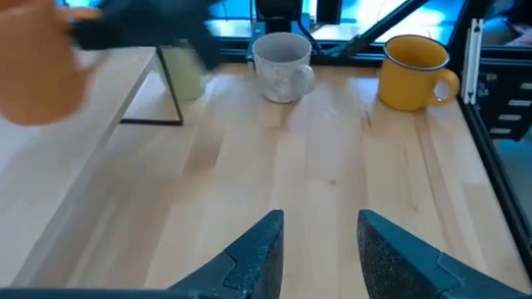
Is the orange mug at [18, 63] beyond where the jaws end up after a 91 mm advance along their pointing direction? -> yes
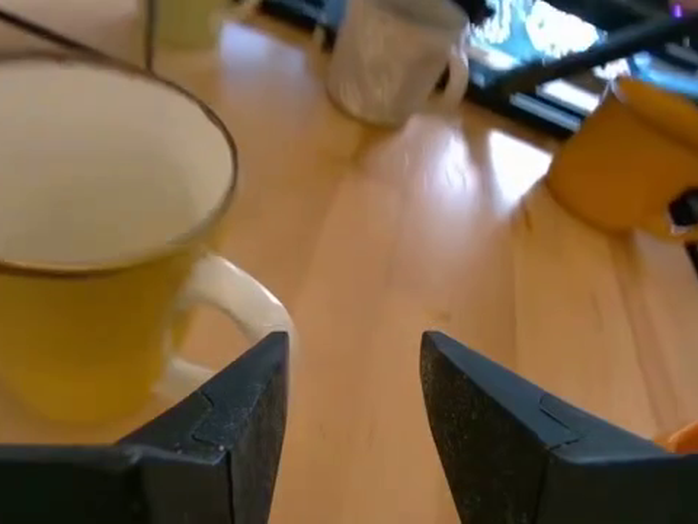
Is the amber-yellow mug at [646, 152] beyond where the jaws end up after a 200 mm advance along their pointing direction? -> yes
